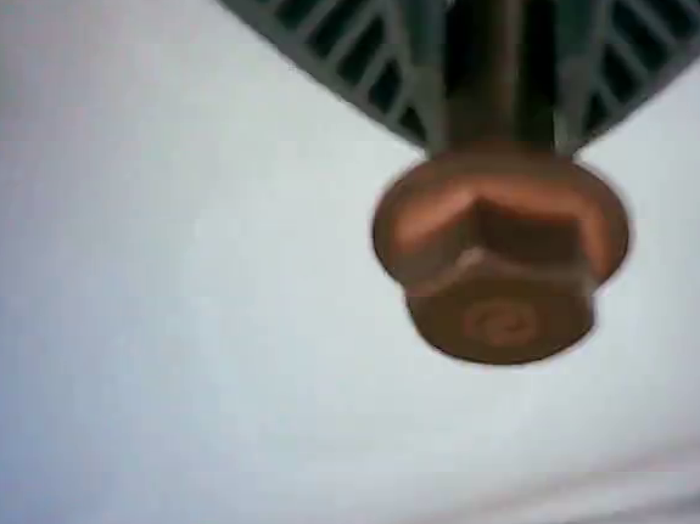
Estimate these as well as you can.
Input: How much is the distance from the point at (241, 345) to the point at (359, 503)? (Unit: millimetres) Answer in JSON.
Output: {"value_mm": 86}
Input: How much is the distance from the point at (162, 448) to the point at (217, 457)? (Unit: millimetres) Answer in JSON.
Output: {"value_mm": 22}
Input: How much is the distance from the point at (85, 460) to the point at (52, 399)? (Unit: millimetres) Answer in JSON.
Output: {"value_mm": 29}
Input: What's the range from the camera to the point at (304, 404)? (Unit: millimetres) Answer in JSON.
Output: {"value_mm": 221}
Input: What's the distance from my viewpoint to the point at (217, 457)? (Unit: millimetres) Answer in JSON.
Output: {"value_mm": 227}
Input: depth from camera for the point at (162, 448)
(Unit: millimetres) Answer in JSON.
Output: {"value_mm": 225}
